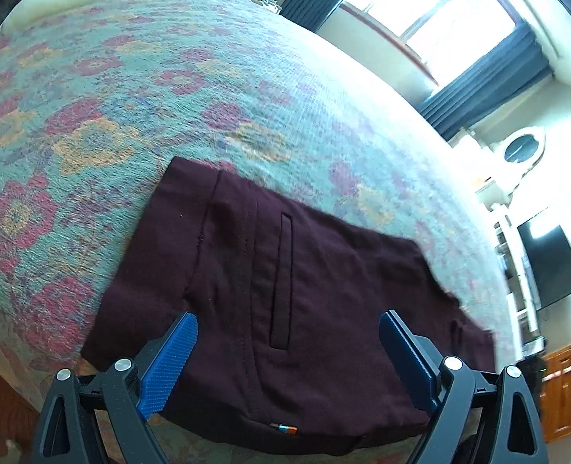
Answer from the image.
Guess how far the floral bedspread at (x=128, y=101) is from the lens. The floral bedspread at (x=128, y=101) sits about 19.2 cm away.
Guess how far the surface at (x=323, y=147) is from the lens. The surface at (x=323, y=147) sits about 33.2 cm away.
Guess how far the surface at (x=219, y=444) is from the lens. The surface at (x=219, y=444) sits about 10.3 cm away.
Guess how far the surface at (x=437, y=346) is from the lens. The surface at (x=437, y=346) sits about 24.2 cm away.
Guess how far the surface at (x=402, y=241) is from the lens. The surface at (x=402, y=241) sits about 27.2 cm away.
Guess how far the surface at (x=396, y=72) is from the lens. The surface at (x=396, y=72) sits about 225.0 cm away.
